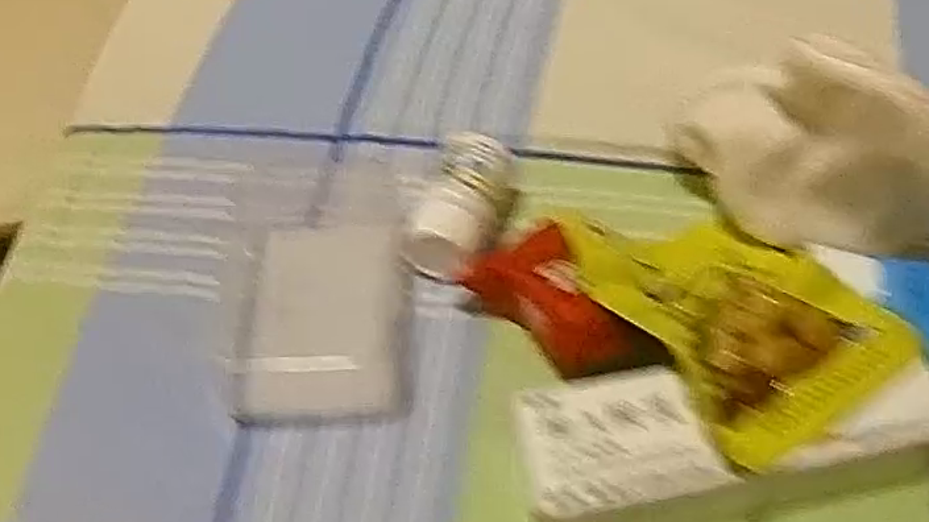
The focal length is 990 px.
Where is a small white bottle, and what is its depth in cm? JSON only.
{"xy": [460, 206], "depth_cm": 31.7}
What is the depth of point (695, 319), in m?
0.293
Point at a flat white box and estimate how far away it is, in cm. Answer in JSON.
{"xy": [693, 456], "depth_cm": 26.9}
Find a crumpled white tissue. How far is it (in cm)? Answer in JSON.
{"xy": [838, 148], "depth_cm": 30.6}
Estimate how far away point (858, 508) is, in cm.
29.3
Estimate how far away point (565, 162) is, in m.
0.357
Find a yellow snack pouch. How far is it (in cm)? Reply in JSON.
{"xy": [757, 339], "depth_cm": 28.5}
